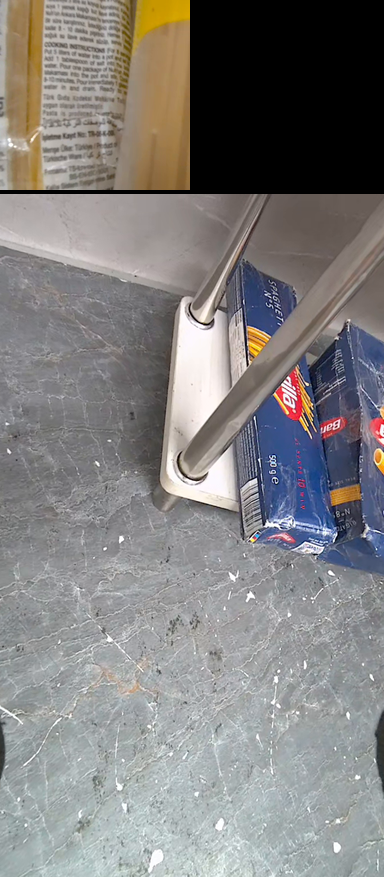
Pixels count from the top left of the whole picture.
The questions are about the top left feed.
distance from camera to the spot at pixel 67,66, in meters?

0.121 m

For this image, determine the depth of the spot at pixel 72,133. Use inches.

4.5 in

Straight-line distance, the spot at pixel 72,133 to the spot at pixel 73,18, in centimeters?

4.6 cm

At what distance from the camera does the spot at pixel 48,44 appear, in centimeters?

12.4 cm

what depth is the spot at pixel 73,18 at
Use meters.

0.126 m

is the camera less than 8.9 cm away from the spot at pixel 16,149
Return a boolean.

false

